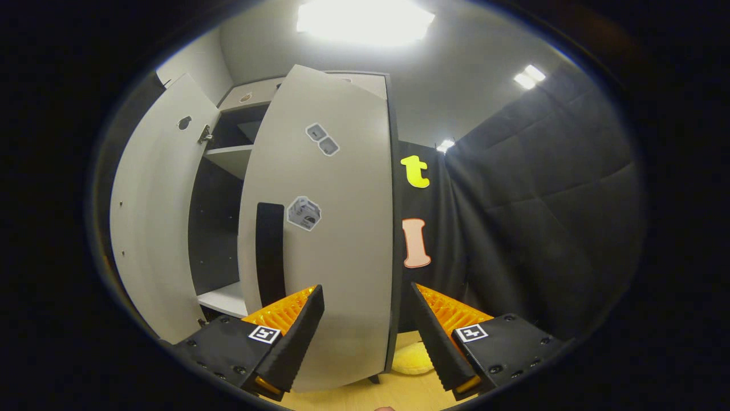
(1) How far does the camera sit from the spot at <278, 325>?
(1) 16.4 cm
(2) 7.7 cm
Solution: 2
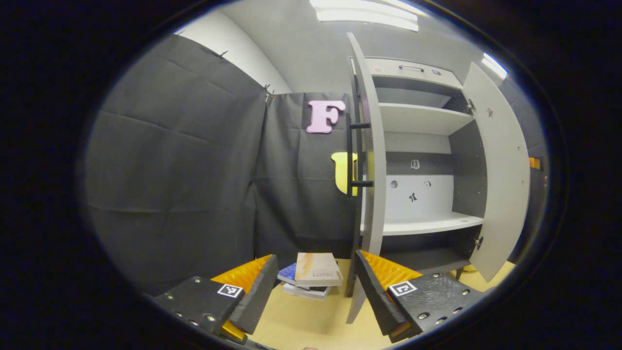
(2) How far does the camera sit from the cabinet located at <418, 146>?
(1) 63.1 cm
(2) 32.8 cm
Solution: 1
